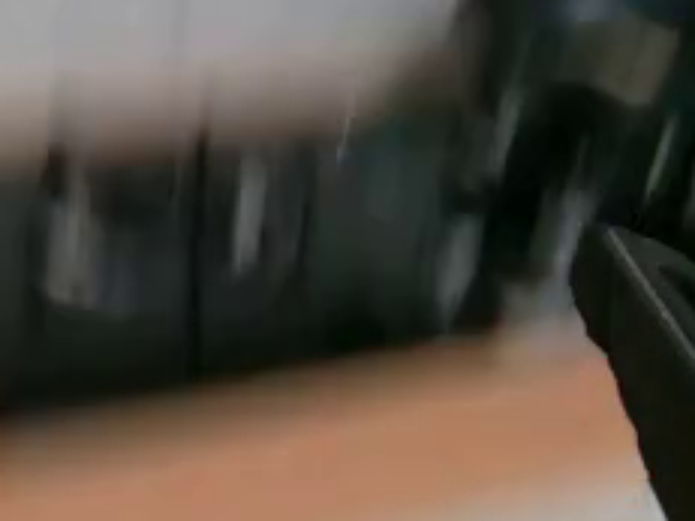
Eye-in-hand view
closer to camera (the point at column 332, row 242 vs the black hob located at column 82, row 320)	the black hob located at column 82, row 320
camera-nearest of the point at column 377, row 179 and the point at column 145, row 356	the point at column 145, row 356
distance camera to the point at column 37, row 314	48.5 cm
